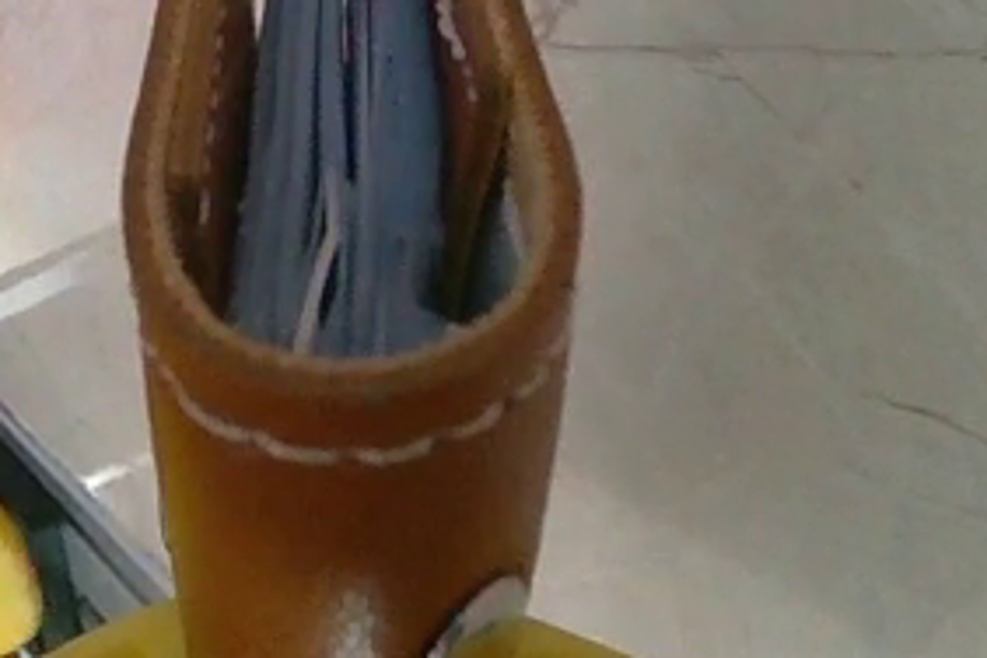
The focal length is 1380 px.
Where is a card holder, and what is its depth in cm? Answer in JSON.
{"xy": [355, 502], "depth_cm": 4.9}
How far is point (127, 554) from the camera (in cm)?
33.3
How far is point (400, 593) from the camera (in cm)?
5.2
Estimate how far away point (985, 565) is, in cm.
12.2
